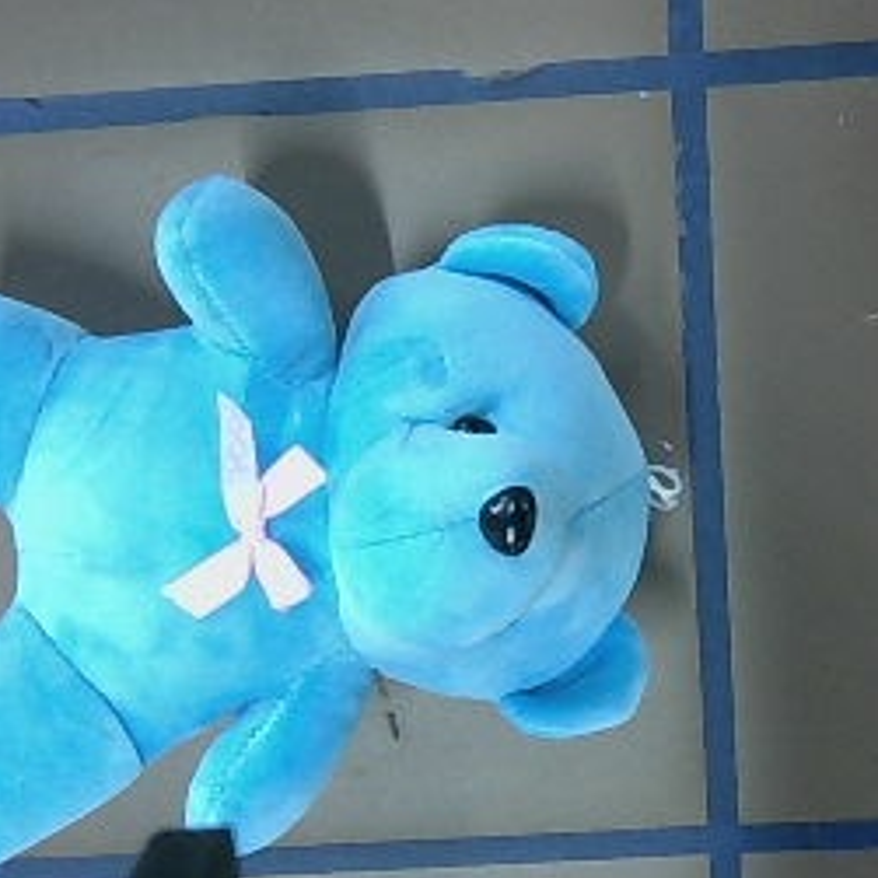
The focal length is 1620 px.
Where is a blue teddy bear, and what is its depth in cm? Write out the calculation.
Location: (260, 522)
Edges: (170, 204), (321, 786)
Apparent size = sqrt((321 - 170)^2 + (786 - 204)^2) = 601 px
Actual size ≈ 16.0 cm
Distance = focal length * actual size / apparent size = 1620 * 16.0 / 601 = 43.1 cm
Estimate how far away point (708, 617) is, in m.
0.486
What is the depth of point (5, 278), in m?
0.474
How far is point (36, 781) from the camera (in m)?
0.428
